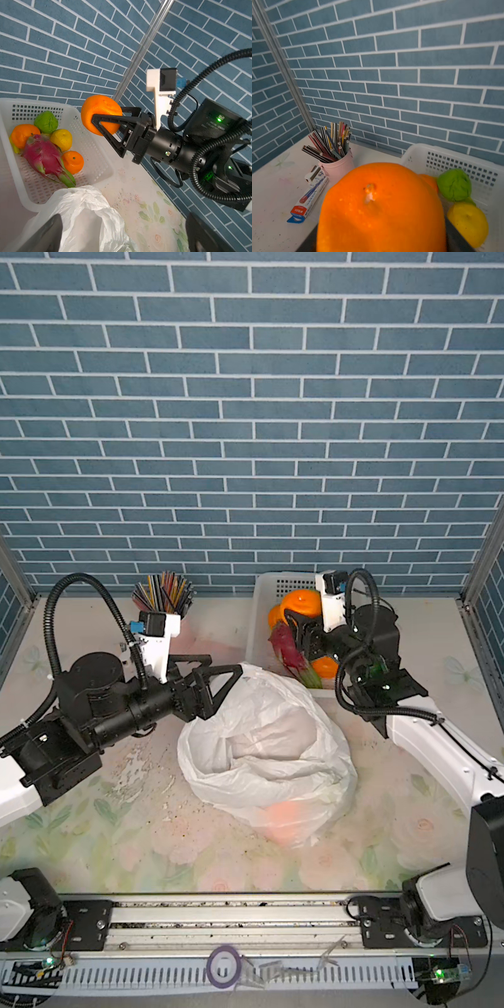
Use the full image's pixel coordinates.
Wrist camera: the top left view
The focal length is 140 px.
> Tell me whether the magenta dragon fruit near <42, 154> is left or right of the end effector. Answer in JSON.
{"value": "left"}
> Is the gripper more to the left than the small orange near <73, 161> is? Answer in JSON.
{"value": false}
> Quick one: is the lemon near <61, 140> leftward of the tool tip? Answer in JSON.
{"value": true}
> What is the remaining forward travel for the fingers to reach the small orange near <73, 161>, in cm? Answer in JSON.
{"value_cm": 32.2}
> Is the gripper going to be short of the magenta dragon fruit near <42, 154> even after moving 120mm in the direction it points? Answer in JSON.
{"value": true}
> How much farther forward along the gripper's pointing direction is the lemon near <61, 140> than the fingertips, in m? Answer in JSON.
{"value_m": 0.367}
